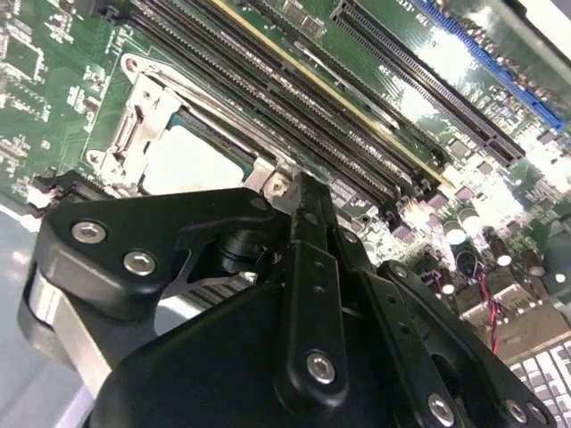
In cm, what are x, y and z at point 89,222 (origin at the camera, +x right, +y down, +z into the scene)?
(-4.1, 0.2, 7.4)

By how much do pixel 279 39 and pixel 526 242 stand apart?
0.474 feet

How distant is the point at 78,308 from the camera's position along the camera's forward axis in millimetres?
67

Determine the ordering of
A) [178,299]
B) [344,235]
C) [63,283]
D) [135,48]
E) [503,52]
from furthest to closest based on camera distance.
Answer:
[178,299] → [135,48] → [344,235] → [503,52] → [63,283]

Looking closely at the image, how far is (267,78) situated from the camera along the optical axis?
143mm

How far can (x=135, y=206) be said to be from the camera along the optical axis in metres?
0.08

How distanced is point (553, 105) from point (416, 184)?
0.06 metres

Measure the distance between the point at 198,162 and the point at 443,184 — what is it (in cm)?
10.5

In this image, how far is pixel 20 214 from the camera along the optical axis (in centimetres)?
20.5

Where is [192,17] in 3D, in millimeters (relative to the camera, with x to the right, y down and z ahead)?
(-35, -75, 135)

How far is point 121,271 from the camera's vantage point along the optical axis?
67 mm

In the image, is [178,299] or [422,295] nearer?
[422,295]

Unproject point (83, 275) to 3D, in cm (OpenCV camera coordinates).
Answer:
(-3.8, 1.2, 6.6)

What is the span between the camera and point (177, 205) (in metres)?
0.09

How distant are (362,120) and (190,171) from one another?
0.08 metres

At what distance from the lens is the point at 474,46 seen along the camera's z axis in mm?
120

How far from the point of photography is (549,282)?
0.16 metres

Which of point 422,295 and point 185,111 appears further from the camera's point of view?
point 185,111

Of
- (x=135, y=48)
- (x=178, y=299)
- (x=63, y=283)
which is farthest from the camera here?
(x=178, y=299)

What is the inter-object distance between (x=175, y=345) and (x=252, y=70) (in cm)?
11.4

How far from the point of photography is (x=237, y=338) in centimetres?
6.9

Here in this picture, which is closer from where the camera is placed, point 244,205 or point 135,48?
point 244,205

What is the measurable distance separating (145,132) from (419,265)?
14.9 cm
